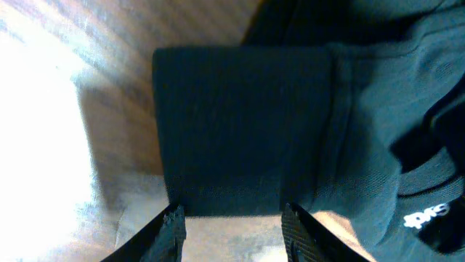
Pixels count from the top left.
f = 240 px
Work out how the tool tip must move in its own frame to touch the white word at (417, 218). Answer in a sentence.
Relative to the jaws and in their own frame, the white word at (417, 218) is 0.103 meters to the right, 0.029 meters down and 0.025 meters forward.
